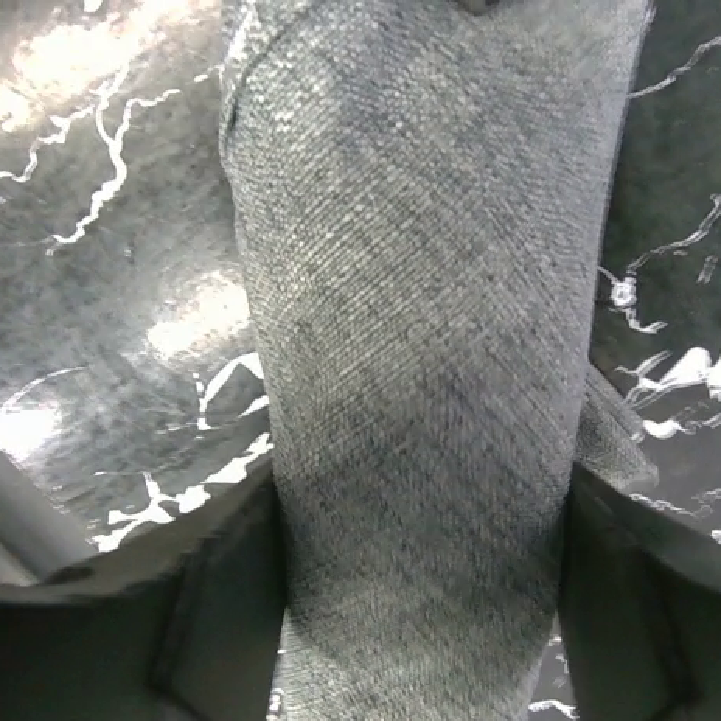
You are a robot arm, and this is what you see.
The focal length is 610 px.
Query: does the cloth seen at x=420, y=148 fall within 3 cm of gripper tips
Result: No.
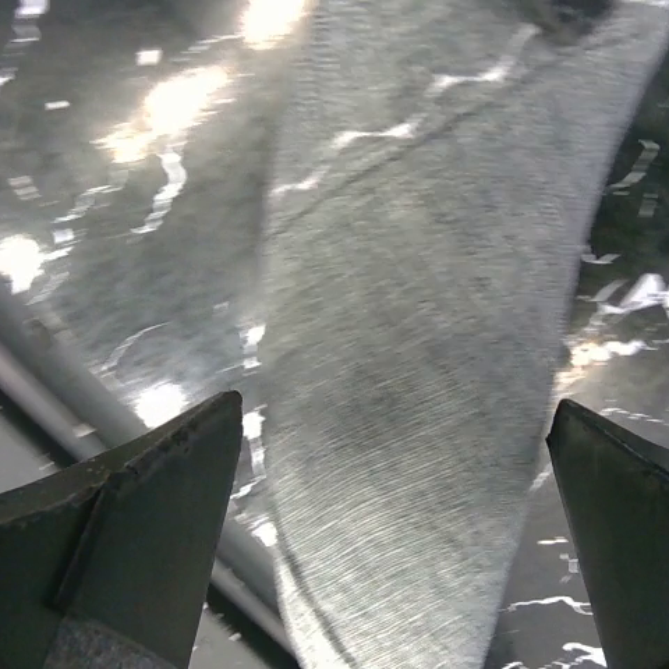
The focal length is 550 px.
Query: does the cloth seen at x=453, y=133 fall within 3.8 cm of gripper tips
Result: No.
